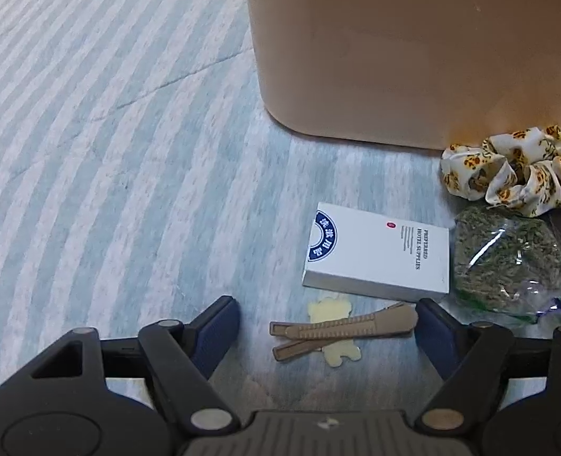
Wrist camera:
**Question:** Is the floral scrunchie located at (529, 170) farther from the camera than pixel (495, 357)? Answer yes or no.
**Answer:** yes

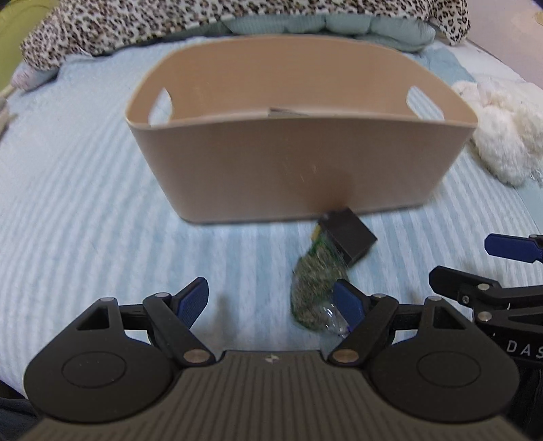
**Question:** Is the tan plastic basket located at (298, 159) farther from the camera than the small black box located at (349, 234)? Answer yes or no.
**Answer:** no

